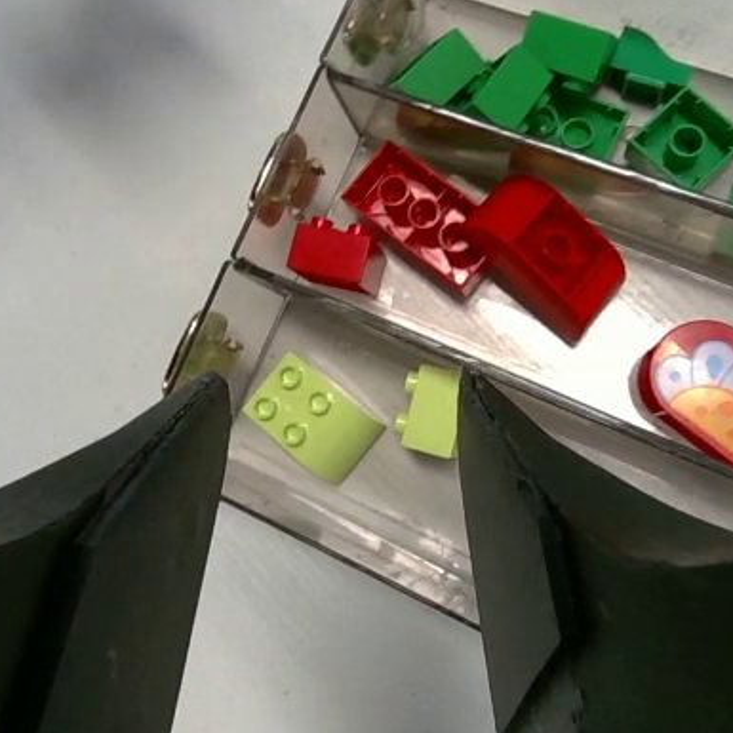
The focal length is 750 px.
Measure the sideways offset of the containers at (716, 12) from the jaws. Use inches. No need to be exact. Right 5 in
Along the approach direction, how far is the containers at (716, 12) past the fingertips, in inches? No need to be exact. 7 in
